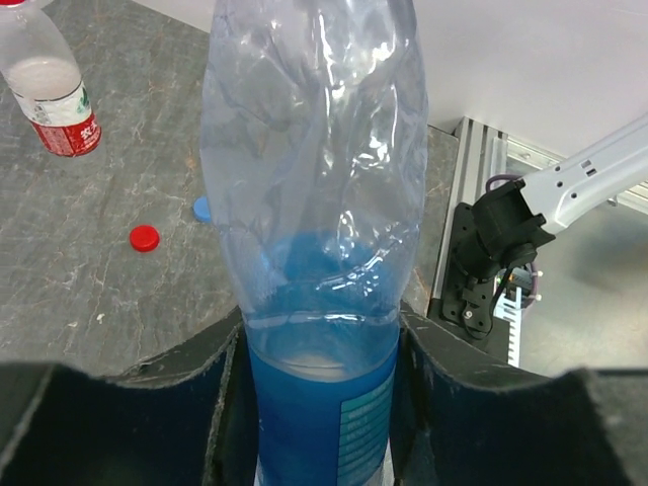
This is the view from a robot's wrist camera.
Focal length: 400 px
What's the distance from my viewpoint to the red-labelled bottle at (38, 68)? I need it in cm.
The depth is 36.6 centimetres.

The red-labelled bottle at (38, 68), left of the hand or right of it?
Easy: left.

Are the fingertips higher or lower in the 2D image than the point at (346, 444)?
The fingertips are higher in the 2D image.

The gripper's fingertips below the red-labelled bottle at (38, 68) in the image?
Yes.

